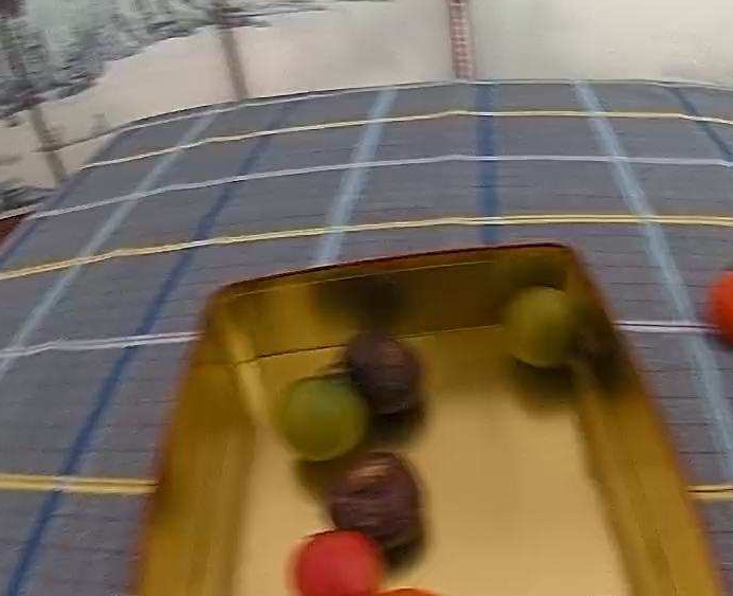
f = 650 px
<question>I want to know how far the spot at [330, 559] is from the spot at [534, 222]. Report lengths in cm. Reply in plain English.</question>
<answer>Taking depth into account, the spot at [330, 559] and the spot at [534, 222] are 27.9 centimetres apart.</answer>
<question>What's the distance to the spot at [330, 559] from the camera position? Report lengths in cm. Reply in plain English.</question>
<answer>The camera sees the spot at [330, 559] at a depth of 19.8 centimetres.</answer>
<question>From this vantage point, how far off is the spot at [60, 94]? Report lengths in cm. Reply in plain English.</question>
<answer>The distance from the camera to the spot at [60, 94] is 128.4 centimetres.</answer>
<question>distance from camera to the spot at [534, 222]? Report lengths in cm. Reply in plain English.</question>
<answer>Along the camera's viewing axis, the spot at [534, 222] is 41.1 centimetres out.</answer>
